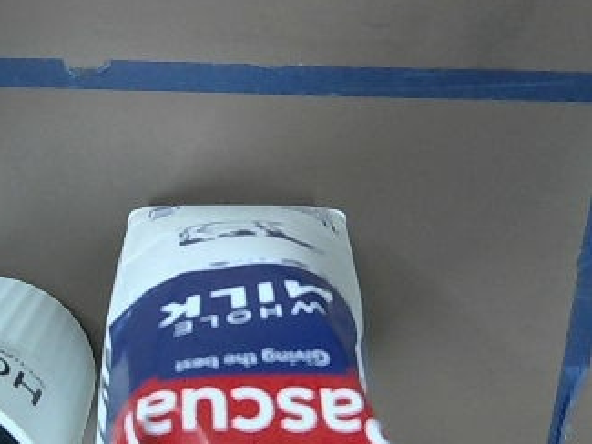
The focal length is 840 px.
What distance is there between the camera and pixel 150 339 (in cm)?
16.6

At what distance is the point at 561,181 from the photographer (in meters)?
0.306

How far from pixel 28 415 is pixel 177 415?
10.6 cm

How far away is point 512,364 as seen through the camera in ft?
1.056

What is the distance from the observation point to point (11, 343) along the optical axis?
25.3 cm

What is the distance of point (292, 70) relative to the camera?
29.0 centimetres

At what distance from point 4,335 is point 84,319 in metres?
0.055

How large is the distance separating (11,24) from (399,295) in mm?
166

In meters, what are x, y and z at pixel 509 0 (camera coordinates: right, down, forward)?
(0.069, -0.072, 0.289)

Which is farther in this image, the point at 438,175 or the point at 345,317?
the point at 438,175

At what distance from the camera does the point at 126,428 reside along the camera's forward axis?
0.457 ft

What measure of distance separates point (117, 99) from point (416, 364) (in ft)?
0.481

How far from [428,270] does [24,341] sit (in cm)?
14.5

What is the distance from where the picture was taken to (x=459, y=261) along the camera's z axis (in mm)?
310

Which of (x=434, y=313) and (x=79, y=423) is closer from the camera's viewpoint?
(x=79, y=423)

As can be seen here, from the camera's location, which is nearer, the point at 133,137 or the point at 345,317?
the point at 345,317

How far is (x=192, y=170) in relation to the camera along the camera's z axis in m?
0.297

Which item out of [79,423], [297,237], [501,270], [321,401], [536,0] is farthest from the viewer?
[501,270]

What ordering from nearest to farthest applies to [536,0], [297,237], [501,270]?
[297,237], [536,0], [501,270]

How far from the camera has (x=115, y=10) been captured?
0.923 ft

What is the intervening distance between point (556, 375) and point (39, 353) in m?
0.190

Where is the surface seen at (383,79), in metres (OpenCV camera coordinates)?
(0.029, -0.048, 0.293)

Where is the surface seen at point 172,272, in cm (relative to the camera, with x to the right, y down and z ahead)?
(-2.9, 1.2, 19.8)
